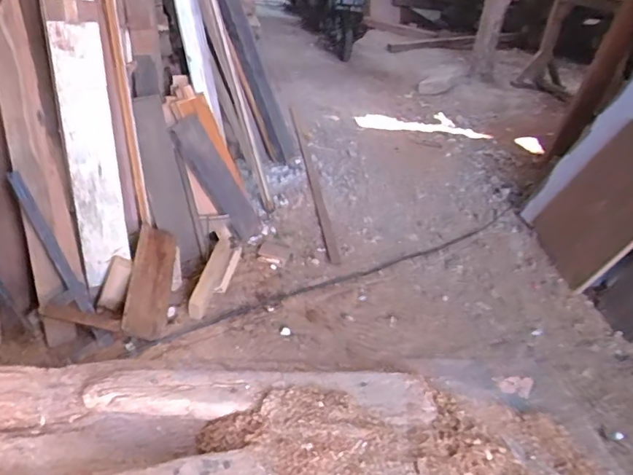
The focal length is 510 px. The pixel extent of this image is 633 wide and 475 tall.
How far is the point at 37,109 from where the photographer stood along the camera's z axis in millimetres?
1320

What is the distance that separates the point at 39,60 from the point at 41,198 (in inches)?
14.24

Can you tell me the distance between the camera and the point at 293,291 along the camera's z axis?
1.628 meters

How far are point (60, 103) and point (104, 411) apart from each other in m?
1.179

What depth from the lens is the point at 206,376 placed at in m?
0.399

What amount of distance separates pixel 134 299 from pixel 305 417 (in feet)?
3.722

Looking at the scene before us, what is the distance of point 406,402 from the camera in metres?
0.394

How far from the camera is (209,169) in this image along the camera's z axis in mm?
1748

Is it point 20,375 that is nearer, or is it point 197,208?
point 20,375

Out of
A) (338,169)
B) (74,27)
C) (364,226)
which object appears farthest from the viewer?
(338,169)

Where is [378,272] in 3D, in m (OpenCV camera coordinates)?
(0.216, 0.120, 1.757)

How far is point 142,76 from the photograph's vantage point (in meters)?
1.709

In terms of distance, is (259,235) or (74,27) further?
(259,235)

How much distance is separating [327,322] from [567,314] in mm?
840

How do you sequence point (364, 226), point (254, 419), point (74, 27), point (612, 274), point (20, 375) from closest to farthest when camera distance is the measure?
1. point (254, 419)
2. point (20, 375)
3. point (74, 27)
4. point (612, 274)
5. point (364, 226)

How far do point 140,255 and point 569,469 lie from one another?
1.312 m

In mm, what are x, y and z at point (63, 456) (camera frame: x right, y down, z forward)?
(-176, 152, 353)

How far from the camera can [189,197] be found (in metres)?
1.728

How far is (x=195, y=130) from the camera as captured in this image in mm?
1708

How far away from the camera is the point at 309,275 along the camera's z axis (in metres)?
1.696

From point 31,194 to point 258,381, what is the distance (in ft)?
3.725

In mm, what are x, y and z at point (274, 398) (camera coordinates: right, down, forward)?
(-31, 121, 381)

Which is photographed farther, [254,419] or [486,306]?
[486,306]
